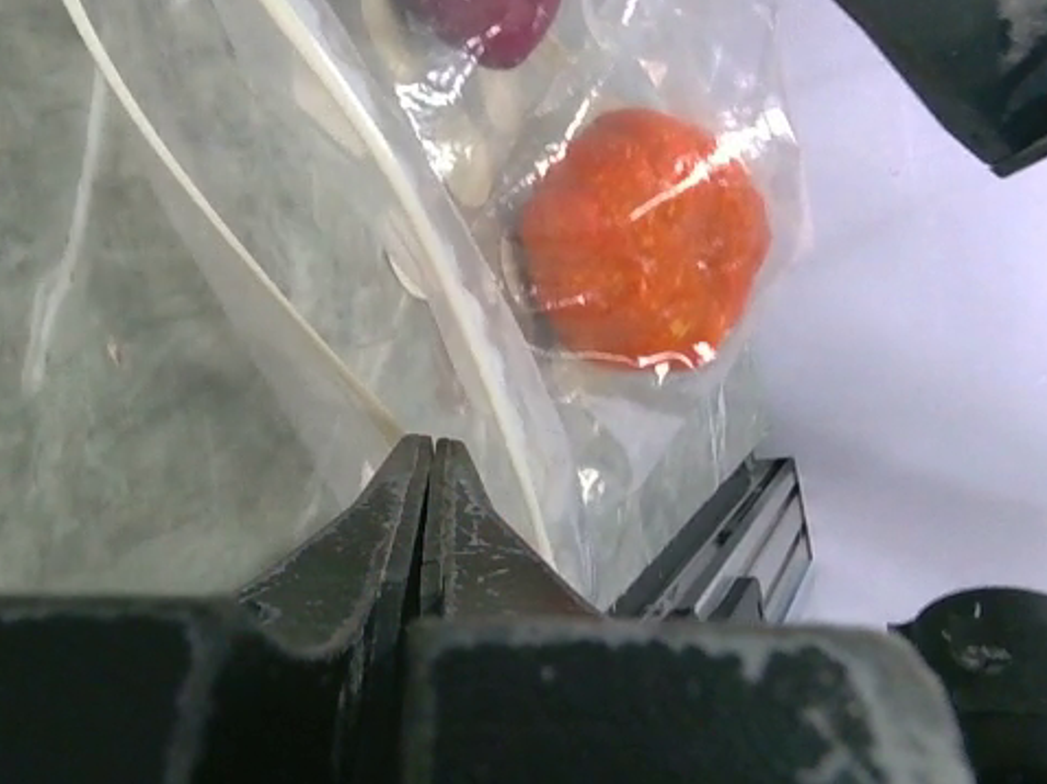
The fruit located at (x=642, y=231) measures 7 cm across.
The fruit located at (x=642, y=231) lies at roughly 24 cm from the camera.
